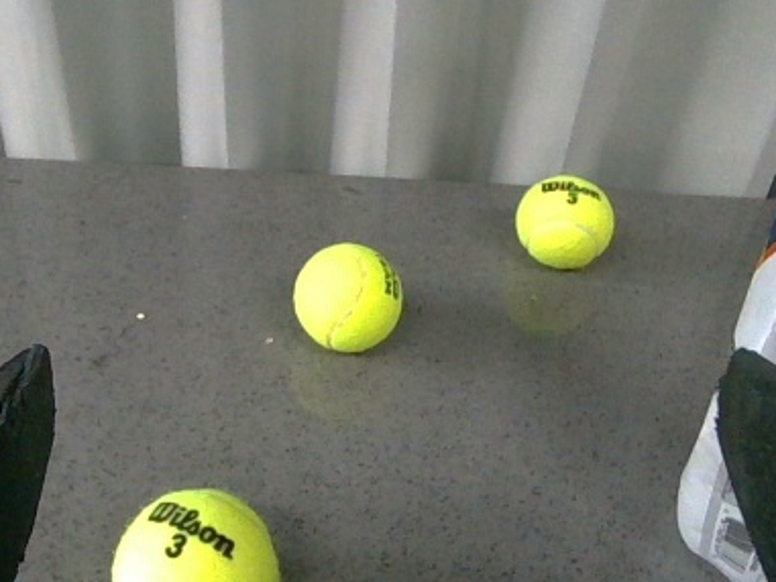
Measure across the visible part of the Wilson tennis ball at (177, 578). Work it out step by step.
Real size ≈ 6.8 cm
Endpoints: (111, 578), (280, 578)
Size in pixels = 280 − 111 = 169 px
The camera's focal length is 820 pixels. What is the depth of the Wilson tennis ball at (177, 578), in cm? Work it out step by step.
Depth = focal length × real size / size in pixels = 820 × 6.8 / 169 = 33.0 cm
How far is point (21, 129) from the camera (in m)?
0.707
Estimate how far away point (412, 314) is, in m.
0.552
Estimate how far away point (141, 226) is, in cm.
62.6
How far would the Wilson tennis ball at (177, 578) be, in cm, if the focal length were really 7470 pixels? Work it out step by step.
Depth = focal length × real size / size in pixels = 7470 × 6.8 / 169 = 300.6 cm
